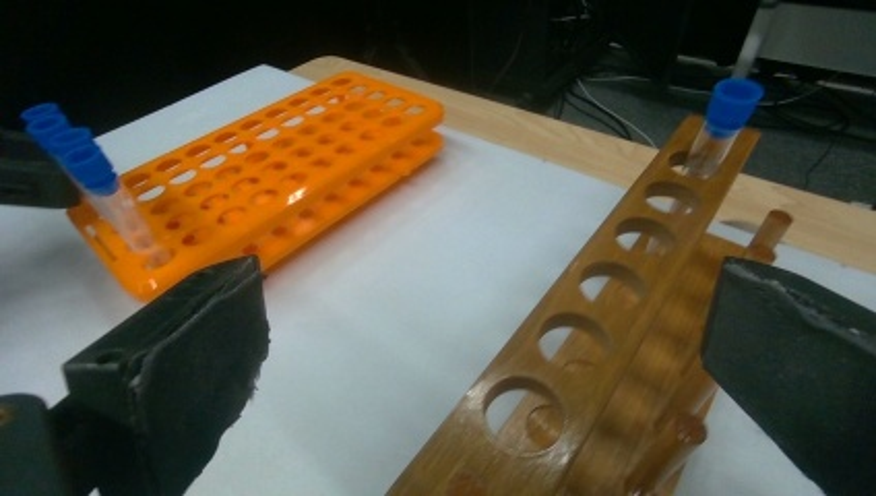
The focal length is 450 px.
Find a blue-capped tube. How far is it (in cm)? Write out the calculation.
Pixel: (738, 94)
Opposite edges: (705, 120), (736, 136)
Apparent span = sqrt((736 - 705)^2 + (136 - 120)^2) = 35 px
Real span ≈ 1.4 cm
Distance = focal length * real span / apparent span = 450 * 1.4 / 35 = 18.0 cm
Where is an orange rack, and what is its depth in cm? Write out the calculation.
Pixel: (238, 195)
Opposite edges: (105, 263), (440, 107)
Apparent span = sqrt((440 - 105)^2 + (263 - 107)^2) = 370 px
Real span ≈ 24.0 cm
Distance = focal length * real span / apparent span = 450 * 24.0 / 370 = 29.2 cm
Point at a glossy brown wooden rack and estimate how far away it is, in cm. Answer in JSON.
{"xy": [593, 385], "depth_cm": 13.3}
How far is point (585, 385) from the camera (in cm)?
13.3
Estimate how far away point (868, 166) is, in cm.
131.0
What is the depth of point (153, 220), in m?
0.270
